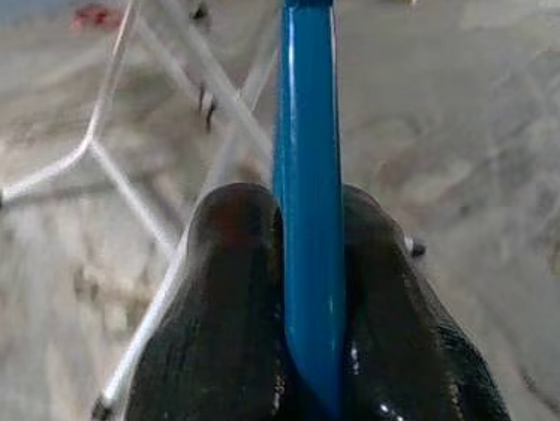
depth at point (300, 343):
63 millimeters
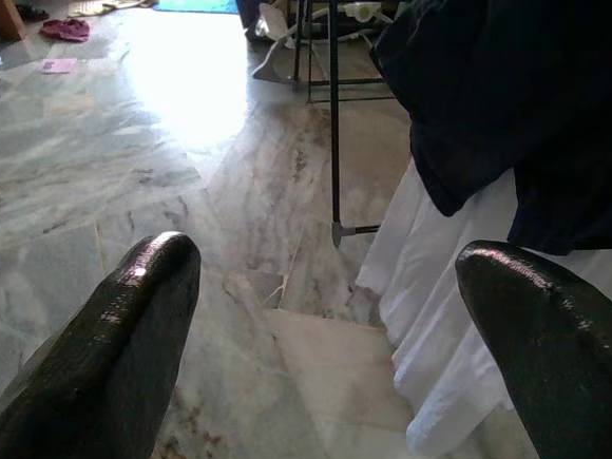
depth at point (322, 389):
820 millimeters
